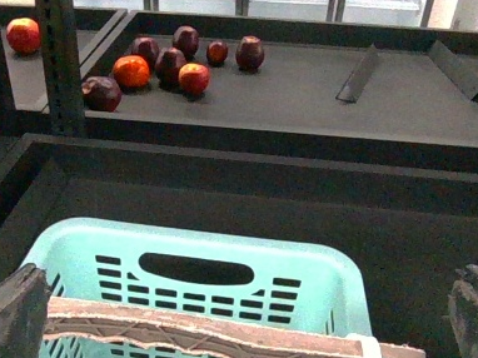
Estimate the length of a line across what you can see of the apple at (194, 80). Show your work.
Actual span ≈ 7.3 cm
Edge pixels: (194, 64), (194, 95)
Apparent span = 95 - 64 = 31 px
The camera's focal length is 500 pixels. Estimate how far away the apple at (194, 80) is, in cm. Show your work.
Distance from the camera = focal length · actual span / apparent span = 500 · 7.3 / 31 = 117.7 cm
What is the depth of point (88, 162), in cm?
84.5
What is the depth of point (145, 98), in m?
1.195
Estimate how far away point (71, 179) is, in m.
0.862
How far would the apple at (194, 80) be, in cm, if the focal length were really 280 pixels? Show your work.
Distance from the camera = focal length · actual span / apparent span = 280 · 7.3 / 31 = 65.9 cm
